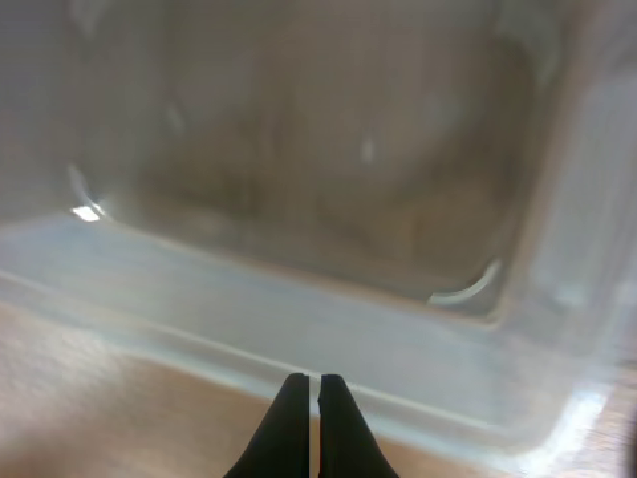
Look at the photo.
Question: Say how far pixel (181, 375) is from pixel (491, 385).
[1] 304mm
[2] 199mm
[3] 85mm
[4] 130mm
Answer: [2] 199mm

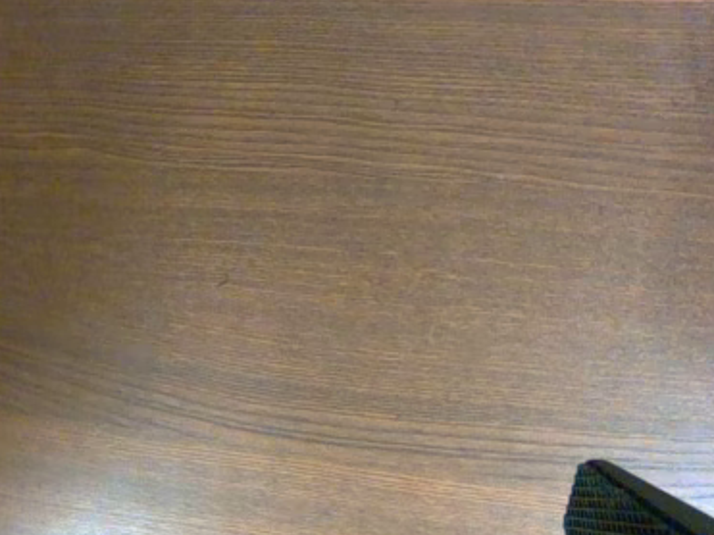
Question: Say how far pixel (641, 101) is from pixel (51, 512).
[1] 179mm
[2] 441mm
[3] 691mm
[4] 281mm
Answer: [2] 441mm

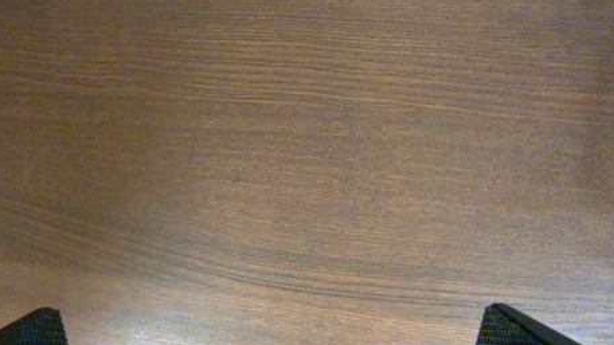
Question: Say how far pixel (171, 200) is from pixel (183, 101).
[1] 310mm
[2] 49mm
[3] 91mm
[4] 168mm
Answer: [3] 91mm

